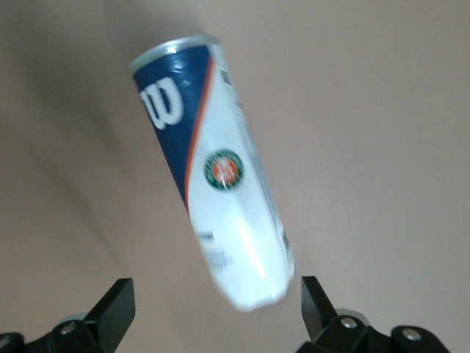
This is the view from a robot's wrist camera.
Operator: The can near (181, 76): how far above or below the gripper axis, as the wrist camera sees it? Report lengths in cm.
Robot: up: 12.1
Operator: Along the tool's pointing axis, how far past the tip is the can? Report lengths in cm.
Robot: 3.3
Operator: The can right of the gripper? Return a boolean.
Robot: False
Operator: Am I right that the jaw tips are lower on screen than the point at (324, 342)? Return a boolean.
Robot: False
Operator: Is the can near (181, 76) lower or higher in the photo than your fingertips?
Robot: Higher
